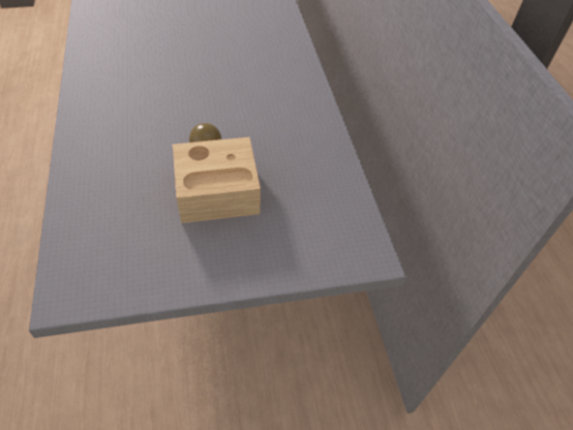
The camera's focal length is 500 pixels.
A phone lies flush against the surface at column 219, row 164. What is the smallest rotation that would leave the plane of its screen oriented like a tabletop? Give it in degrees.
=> 1 degree
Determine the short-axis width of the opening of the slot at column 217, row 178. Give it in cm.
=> 4.5 cm
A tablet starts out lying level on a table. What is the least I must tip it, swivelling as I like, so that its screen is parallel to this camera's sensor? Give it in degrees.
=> 39 degrees
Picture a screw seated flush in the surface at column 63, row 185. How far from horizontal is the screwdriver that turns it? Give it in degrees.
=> 90 degrees
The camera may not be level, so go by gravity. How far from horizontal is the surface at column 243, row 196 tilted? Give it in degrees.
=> 89 degrees
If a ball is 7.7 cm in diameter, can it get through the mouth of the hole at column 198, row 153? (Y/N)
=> N
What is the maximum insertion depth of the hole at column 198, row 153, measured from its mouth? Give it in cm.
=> 1.9 cm
